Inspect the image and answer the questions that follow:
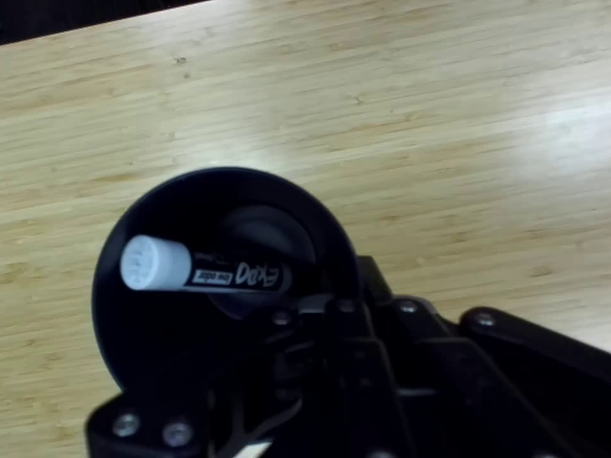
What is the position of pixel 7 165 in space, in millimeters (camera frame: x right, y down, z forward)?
(-268, -57, 401)

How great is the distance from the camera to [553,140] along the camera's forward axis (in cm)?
40.4

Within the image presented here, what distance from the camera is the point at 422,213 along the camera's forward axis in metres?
0.407

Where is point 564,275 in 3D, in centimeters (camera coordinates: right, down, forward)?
(21.7, 3.9, 41.2)

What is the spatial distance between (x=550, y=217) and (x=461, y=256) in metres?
0.079

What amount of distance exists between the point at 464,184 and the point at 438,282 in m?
0.087

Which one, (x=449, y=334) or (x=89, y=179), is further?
(x=89, y=179)

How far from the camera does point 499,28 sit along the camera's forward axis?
395 mm

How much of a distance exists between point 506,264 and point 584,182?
92 millimetres

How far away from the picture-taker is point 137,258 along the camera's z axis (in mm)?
153

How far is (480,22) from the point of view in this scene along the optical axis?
39.5 centimetres

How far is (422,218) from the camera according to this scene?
0.407 m

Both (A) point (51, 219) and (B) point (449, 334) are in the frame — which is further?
(A) point (51, 219)

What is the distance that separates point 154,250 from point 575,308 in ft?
1.268

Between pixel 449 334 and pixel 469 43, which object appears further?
pixel 469 43

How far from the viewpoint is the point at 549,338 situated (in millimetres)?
117

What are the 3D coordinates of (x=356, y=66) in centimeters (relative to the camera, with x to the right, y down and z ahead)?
(4.2, -13.6, 39.6)

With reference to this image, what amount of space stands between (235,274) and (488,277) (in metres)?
0.287

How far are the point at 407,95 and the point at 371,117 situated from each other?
0.035 m

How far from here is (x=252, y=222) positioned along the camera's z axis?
0.788ft

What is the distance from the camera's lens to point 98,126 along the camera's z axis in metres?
0.399
